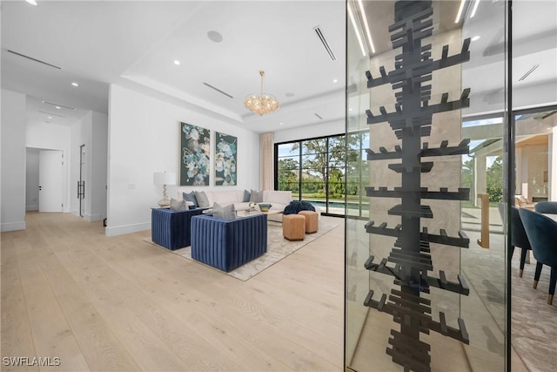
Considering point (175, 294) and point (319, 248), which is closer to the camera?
point (175, 294)

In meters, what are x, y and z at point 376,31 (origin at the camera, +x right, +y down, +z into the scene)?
(0.64, -1.01, 1.27)

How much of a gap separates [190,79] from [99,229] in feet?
13.2

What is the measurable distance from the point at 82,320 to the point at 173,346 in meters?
0.91

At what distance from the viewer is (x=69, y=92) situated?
4.25 m

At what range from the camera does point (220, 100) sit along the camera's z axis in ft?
17.0

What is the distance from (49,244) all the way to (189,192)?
267cm

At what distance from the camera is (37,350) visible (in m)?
1.31

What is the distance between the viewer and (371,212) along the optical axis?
1299 mm

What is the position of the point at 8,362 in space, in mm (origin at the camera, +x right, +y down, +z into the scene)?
(-1721, 1125, 1227)

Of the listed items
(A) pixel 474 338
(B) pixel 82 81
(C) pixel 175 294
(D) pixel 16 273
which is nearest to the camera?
(A) pixel 474 338

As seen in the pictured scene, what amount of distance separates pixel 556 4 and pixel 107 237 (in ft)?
24.3

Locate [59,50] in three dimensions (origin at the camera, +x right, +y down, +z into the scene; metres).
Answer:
(-3.25, -2.02, 2.86)

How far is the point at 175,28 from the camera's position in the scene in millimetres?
2520

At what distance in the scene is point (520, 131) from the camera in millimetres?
3814

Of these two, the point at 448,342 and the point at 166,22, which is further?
the point at 166,22

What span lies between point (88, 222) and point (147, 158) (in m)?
2.78

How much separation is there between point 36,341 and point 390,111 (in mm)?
2861

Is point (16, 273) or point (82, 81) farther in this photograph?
point (82, 81)

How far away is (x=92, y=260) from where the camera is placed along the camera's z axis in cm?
275

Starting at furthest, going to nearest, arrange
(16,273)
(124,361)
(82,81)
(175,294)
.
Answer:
(82,81)
(16,273)
(175,294)
(124,361)

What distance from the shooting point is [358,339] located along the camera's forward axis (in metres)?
1.29

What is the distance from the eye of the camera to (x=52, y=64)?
3189mm
